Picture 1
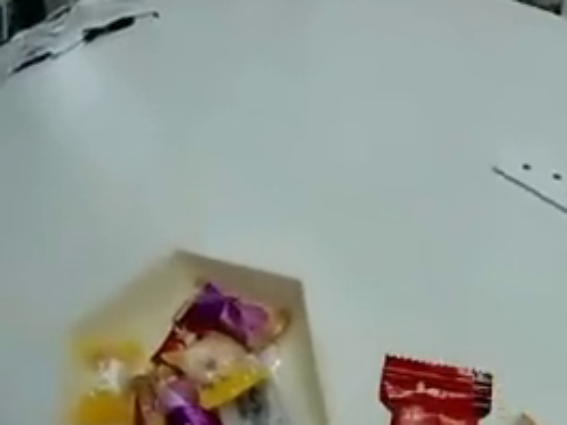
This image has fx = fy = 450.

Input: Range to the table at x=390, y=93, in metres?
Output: 0.567 m
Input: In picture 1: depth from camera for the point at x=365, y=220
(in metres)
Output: 0.396 m
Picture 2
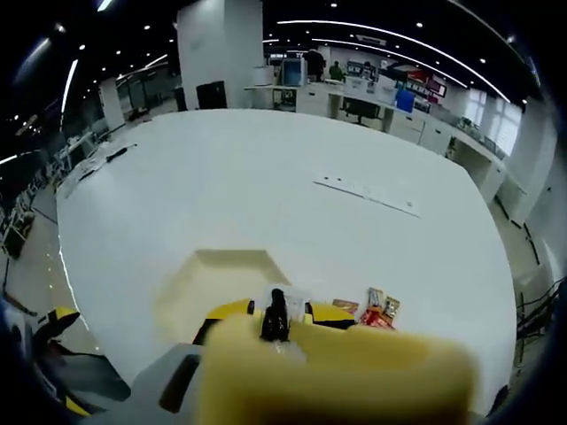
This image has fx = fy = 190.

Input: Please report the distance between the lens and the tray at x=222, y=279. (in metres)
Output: 0.270 m
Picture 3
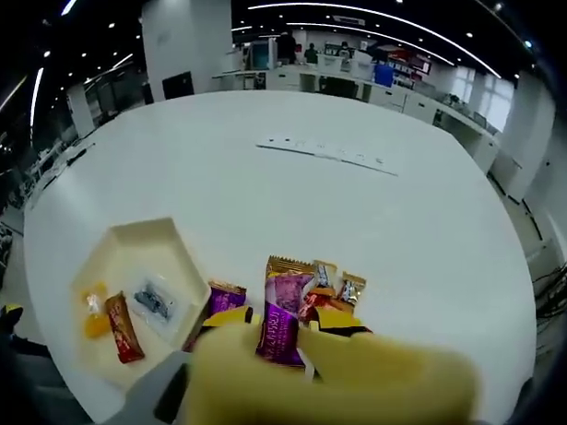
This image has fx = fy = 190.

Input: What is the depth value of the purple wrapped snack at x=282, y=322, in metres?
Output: 0.109 m
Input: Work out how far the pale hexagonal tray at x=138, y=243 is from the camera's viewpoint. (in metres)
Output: 0.205 m
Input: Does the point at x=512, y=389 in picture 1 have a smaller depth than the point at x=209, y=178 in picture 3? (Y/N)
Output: Y
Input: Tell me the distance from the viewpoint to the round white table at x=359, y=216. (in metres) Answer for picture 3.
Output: 0.255 m
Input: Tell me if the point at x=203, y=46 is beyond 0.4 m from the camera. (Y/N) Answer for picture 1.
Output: Y
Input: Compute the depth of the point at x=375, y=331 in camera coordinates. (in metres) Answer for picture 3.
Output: 0.149 m
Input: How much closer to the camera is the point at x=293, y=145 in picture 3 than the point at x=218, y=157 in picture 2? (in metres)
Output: 0.161 m
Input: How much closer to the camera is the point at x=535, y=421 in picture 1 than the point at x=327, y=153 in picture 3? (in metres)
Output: 0.137 m
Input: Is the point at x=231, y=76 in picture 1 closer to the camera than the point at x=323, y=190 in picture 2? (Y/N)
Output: N
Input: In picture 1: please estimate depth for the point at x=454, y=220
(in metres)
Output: 0.379 m
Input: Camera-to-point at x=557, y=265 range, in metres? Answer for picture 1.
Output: 0.322 m
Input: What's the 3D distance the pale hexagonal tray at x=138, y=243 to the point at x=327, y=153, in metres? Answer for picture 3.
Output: 0.363 m
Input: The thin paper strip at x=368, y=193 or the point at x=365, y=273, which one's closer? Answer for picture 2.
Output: the point at x=365, y=273
